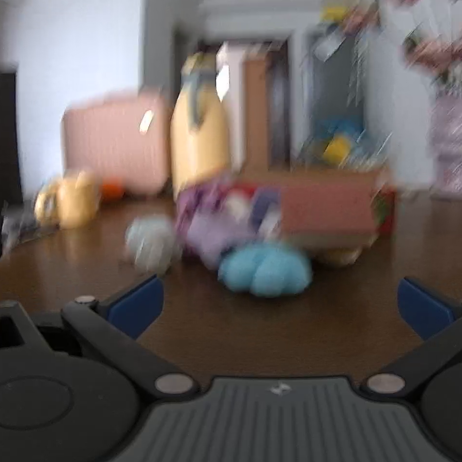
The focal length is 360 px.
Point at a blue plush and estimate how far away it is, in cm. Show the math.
Pixel: (269, 270)
Endpoints: (219, 270), (311, 270)
Apparent span = 311 - 219 = 92 px
Real span ≈ 9.3 cm
Distance = focal length × real span / apparent span = 360 × 9.3 / 92 = 36.4 cm
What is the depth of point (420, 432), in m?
0.047
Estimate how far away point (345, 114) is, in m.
3.332
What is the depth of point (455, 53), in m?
0.655
